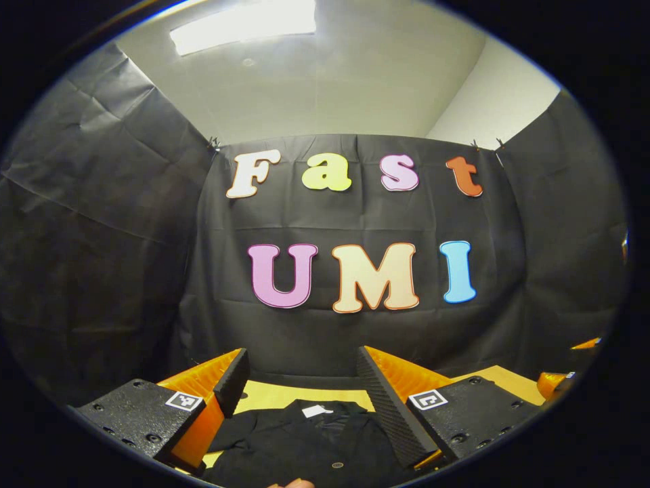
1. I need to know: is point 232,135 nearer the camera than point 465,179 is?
no
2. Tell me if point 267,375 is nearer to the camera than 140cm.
yes
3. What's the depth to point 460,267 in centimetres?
Roughly 71.3cm from the viewpoint.
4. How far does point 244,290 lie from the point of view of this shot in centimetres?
Close to 83.8cm.
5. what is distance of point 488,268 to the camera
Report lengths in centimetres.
It's about 67.3cm away.
